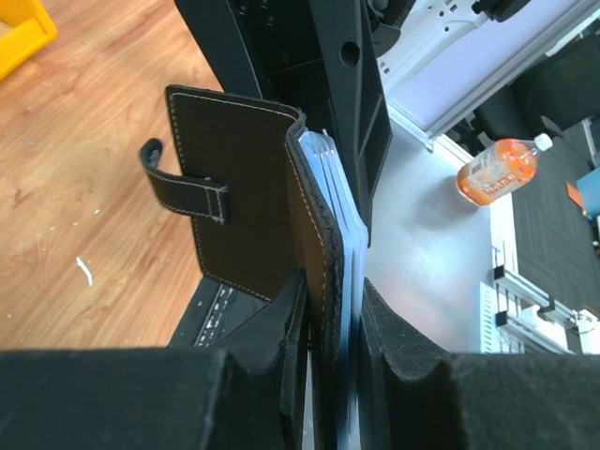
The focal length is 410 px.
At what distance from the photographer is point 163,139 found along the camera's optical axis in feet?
1.840

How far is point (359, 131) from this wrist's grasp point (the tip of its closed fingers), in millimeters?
65

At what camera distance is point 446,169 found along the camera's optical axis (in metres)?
0.903

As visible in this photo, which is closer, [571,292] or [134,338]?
[134,338]

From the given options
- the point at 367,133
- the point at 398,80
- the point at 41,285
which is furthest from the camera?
the point at 398,80

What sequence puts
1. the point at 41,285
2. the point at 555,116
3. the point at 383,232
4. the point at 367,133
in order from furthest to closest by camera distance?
the point at 555,116 > the point at 383,232 > the point at 41,285 > the point at 367,133

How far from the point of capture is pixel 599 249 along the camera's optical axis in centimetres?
321.4

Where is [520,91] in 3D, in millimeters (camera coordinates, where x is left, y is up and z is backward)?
(-1371, 831, -2393)

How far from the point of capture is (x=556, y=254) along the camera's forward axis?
2799 mm

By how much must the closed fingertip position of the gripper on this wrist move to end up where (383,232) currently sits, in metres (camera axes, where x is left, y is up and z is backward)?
(-0.134, 0.008, -0.550)

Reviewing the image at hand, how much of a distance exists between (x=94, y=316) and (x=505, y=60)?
804mm

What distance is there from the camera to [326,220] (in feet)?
0.344

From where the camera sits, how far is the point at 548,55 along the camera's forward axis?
2344mm

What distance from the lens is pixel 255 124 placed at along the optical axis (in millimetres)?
158

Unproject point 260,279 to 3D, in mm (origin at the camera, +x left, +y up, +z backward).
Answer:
(19, -26, -197)

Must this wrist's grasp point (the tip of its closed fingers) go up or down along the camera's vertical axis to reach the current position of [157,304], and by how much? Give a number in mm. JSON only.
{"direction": "down", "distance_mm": 67}

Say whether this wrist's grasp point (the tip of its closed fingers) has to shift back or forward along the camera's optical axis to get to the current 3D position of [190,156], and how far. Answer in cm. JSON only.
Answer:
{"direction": "forward", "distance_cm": 3.5}

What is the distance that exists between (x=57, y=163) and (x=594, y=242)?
3981 millimetres

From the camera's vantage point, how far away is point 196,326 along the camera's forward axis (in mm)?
473

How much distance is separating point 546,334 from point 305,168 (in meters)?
0.856

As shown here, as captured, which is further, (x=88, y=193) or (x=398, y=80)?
(x=398, y=80)

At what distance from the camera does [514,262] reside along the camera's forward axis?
0.874 meters

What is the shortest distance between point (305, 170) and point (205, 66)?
2.017ft

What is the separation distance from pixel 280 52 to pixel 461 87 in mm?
756

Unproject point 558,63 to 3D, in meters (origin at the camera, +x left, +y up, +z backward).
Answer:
(-1.537, 0.965, -2.268)

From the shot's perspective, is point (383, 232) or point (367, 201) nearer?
point (367, 201)

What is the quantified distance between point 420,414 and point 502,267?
86.8 centimetres
